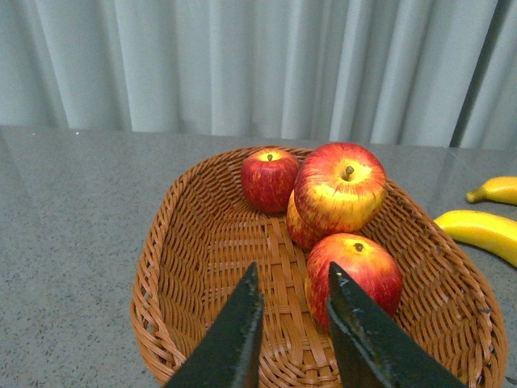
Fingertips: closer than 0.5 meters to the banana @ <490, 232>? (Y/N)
Y

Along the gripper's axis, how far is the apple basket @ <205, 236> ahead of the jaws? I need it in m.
Roughly 0.190 meters ahead of the tips.

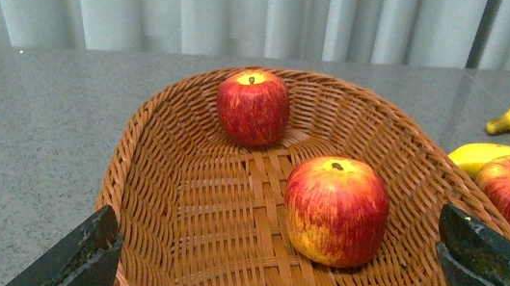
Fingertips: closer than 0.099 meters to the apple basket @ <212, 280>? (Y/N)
N

